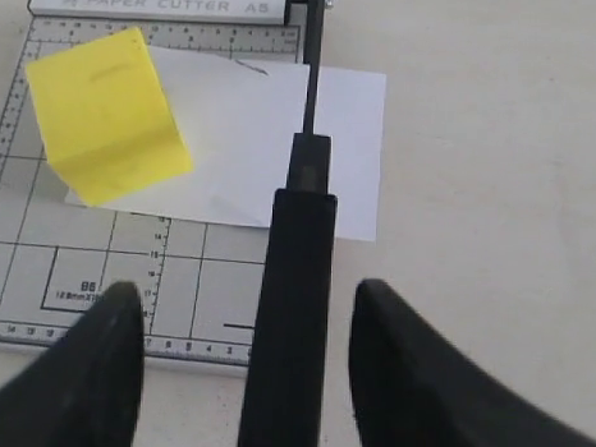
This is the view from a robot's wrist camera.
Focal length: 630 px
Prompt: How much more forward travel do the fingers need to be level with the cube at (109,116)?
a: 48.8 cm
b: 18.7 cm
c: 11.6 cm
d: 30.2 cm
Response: b

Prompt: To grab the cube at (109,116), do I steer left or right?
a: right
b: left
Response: b

